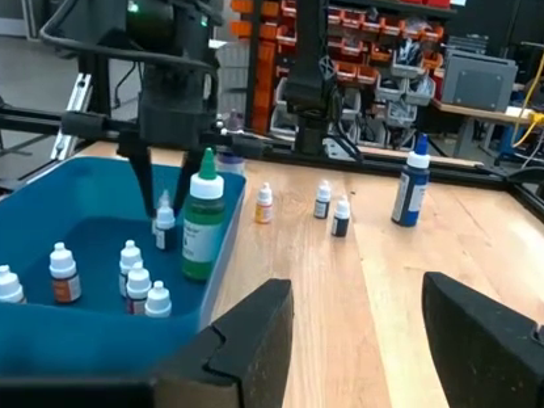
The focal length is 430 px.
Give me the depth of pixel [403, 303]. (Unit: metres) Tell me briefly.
Looking through the camera, pixel [403, 303] is about 0.383 metres away.

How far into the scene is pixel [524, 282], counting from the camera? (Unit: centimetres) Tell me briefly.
In camera coordinates, pixel [524, 282] has a depth of 43.2 centimetres.

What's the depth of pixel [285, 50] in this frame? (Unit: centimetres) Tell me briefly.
Pixel [285, 50] has a depth from the camera of 245.8 centimetres.

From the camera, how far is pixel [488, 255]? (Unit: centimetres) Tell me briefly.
The camera is separated from pixel [488, 255] by 48.7 centimetres.

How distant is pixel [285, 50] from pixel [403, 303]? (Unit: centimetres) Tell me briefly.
The distance from pixel [403, 303] to pixel [285, 50] is 229.0 centimetres.

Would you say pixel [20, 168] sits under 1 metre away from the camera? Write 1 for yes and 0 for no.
0

